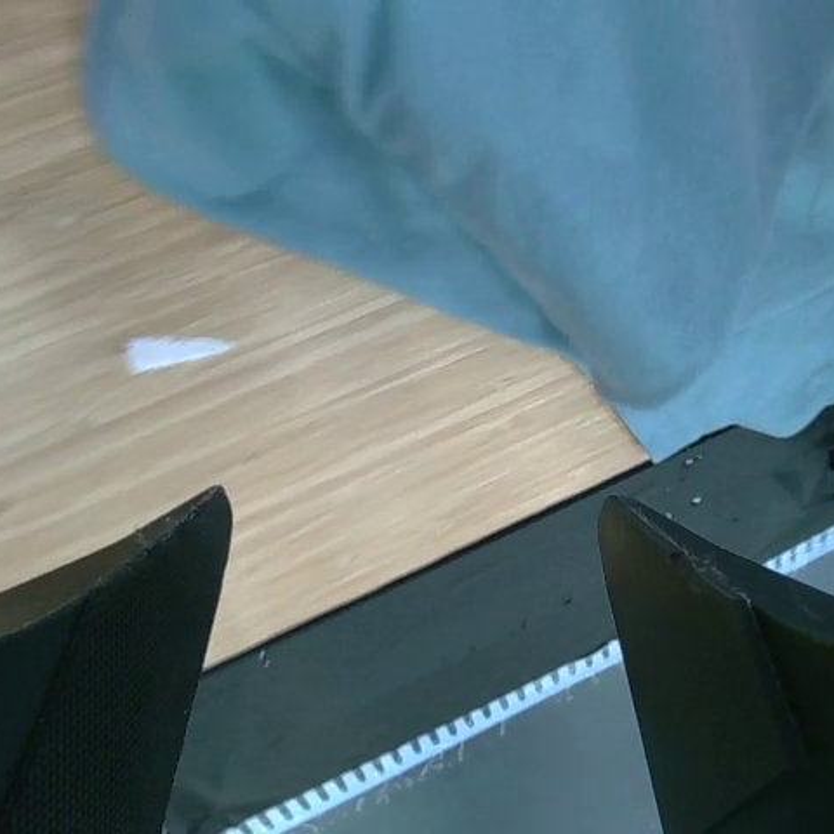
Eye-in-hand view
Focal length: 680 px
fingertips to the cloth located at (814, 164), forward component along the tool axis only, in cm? Looks like 16.7cm.
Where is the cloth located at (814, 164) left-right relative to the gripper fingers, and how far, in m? About 0.155m right, I think.
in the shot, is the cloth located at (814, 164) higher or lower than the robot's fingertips The cloth located at (814, 164) is higher in the shot.
